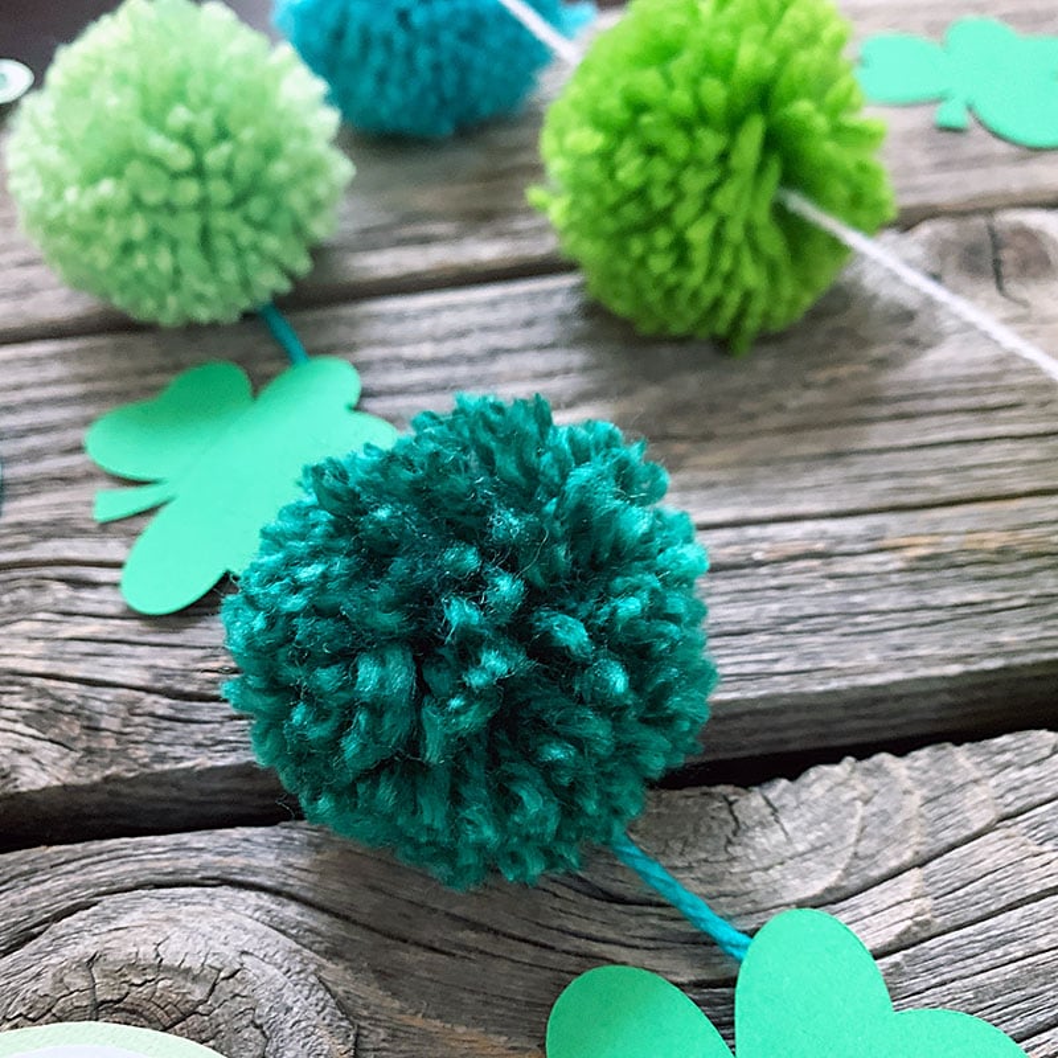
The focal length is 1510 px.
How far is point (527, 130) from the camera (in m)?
0.291
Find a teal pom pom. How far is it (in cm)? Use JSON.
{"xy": [478, 643], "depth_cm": 18.9}
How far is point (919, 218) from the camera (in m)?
0.273
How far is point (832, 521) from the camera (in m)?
0.239
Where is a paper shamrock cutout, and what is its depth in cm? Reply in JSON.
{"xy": [220, 468], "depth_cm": 24.7}
